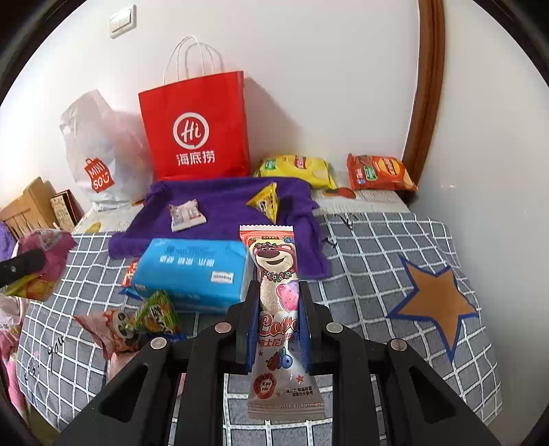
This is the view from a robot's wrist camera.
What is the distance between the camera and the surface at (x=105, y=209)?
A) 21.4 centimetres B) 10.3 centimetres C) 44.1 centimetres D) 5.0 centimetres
C
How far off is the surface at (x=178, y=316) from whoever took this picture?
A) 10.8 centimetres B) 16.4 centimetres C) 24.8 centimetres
C
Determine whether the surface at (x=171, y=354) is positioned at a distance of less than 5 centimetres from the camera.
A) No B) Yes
A
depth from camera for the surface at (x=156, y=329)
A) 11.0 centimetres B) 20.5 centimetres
B
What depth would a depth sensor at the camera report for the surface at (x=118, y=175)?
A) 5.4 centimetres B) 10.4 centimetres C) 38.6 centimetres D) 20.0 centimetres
C
